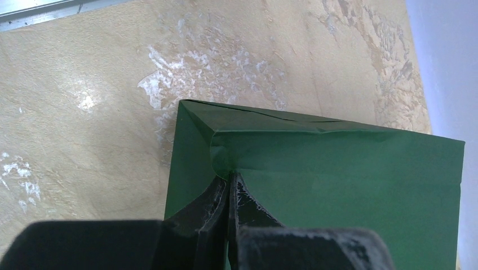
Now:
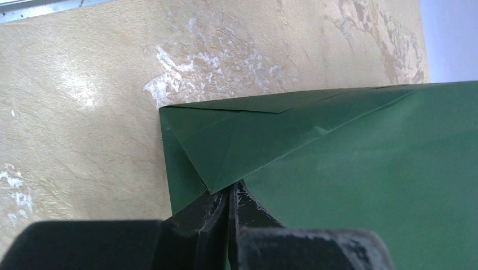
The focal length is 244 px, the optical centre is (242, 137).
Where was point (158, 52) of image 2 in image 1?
[150, 52]
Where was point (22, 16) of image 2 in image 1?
[26, 24]
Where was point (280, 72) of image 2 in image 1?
[267, 67]
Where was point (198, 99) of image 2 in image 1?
[189, 94]
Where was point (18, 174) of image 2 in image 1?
[27, 165]
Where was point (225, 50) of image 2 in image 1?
[213, 48]
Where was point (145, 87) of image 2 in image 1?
[139, 84]
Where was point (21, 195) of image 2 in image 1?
[29, 184]
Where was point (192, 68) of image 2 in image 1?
[182, 66]
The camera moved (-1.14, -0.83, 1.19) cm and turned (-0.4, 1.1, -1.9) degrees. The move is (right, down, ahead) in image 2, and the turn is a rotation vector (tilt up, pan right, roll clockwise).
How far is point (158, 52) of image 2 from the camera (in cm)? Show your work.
Same point in image 1: (150, 52)
Lens distortion: small
With the camera's turn undone = (150, 52) rotated by (0.4, -1.1, 1.9) degrees = (147, 46)
Shift in x = 147 - 158 = -11 px
Pixels from centre = 147 - 242 = -95 px
Depth = (focal length * move right - pixels from centre * move ahead) / shift = (244 * (-1.14) - (-95) * 1.19) / (-11) = (-278.16 - (-113.05)) / (-11) = -165.11 / (-11) = 15.0 cm
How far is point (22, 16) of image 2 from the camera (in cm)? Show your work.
Same point in image 1: (26, 24)
Lens distortion: small
With the camera's turn undone = (26, 24) rotated by (0.4, -1.1, 1.9) degrees = (21, 13)
Shift in y = 13 - 16 = -3 px, too small to triangulate
Estimated depth ~ 12.5 cm
